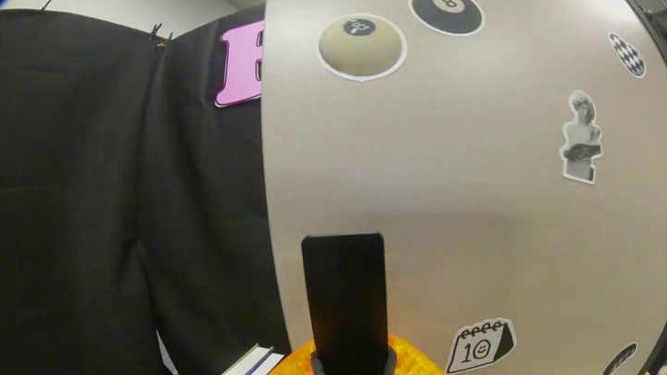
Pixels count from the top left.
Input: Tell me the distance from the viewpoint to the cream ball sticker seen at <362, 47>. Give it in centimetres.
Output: About 16.1 cm from the camera.
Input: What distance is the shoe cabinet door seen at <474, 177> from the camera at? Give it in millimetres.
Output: It's roughly 156 mm from the lens.
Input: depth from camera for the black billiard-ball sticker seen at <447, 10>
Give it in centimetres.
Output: It's 16.0 cm away.
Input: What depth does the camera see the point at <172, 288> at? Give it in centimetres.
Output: Approximately 77.2 cm.
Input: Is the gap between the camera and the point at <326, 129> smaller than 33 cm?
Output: yes
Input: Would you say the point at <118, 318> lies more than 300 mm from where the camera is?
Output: yes
